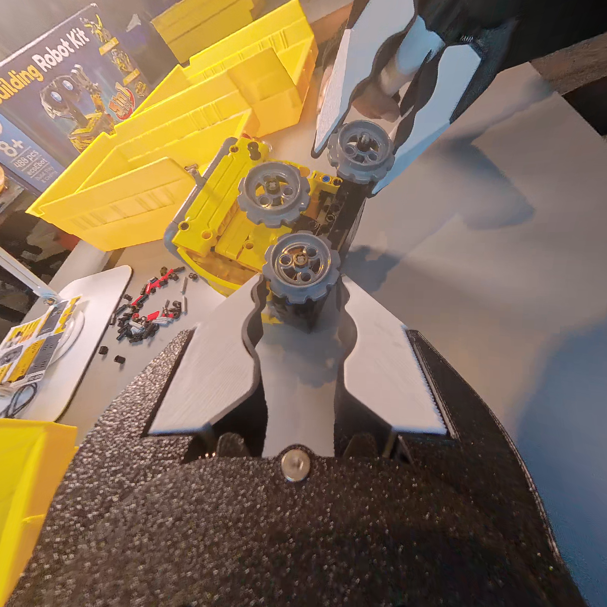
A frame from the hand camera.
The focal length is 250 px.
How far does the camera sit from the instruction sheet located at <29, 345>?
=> About 358 mm
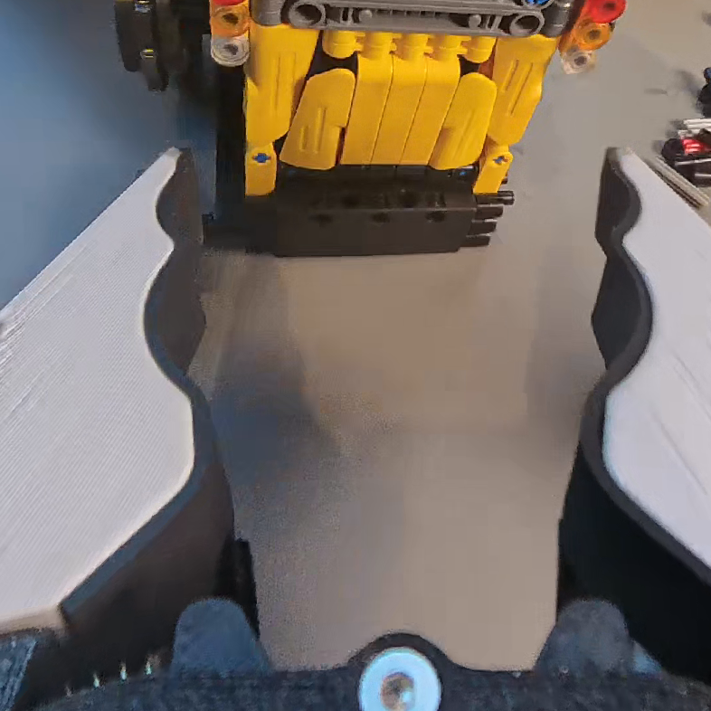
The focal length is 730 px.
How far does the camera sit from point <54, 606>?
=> About 68 mm
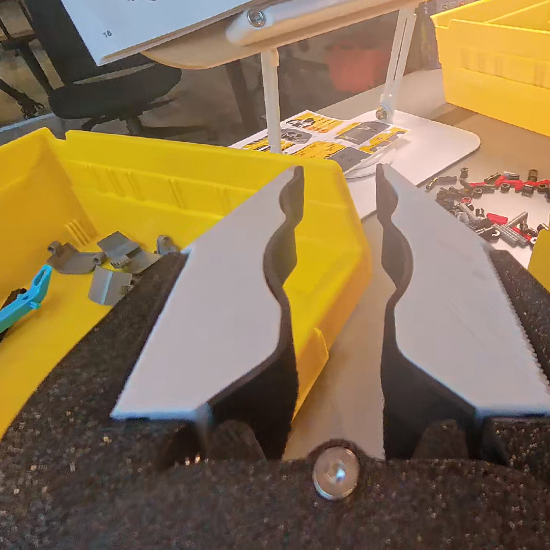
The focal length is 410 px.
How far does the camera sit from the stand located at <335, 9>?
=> About 250 mm
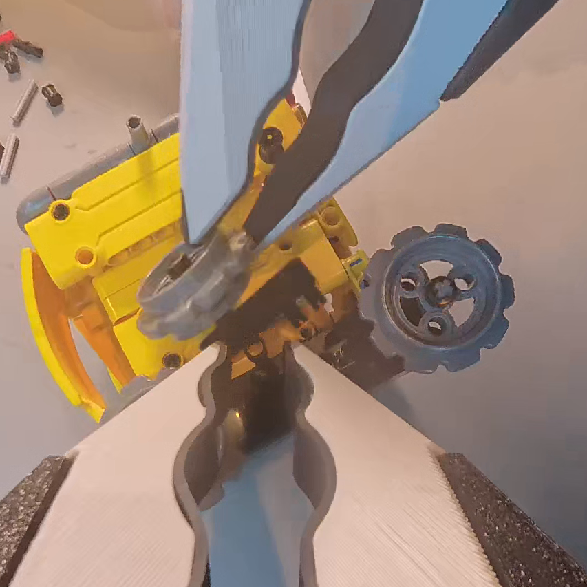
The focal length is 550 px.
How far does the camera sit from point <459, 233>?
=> About 155 mm
